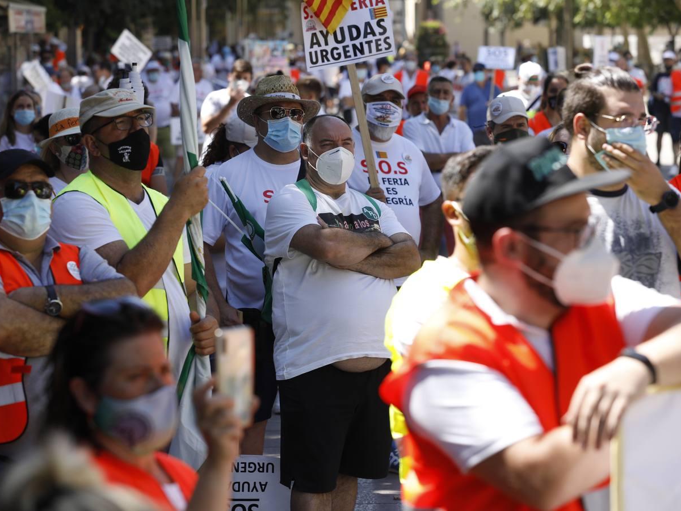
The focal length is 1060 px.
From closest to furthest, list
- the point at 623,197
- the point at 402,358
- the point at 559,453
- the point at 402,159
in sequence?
the point at 559,453 → the point at 402,358 → the point at 623,197 → the point at 402,159

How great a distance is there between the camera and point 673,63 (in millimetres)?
24961

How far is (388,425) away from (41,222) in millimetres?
1892

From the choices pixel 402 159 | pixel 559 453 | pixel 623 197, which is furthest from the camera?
pixel 402 159

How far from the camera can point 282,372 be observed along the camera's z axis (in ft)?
15.2

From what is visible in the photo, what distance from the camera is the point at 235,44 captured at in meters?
58.1

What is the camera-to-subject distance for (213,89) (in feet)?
60.2

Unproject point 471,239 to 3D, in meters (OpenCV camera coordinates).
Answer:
(0.37, -0.05, 3.03)

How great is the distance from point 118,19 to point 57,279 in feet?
110

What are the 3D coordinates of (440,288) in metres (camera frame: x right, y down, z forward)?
(0.28, 0.09, 2.95)

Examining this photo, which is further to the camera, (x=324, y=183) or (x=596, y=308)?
(x=324, y=183)

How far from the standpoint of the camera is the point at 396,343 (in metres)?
2.98

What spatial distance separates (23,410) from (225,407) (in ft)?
5.06

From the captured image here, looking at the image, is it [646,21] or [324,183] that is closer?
[324,183]

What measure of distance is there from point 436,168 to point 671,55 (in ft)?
58.7

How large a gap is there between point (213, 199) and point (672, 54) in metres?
22.6

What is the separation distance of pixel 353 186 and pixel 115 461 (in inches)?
189

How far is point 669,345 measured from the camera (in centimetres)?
223

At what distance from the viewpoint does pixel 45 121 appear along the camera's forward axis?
7.23 metres

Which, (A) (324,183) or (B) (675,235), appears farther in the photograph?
(A) (324,183)

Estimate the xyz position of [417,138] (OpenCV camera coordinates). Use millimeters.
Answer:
(696, -1047, 9557)

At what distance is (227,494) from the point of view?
2407 millimetres

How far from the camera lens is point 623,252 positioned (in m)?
3.48
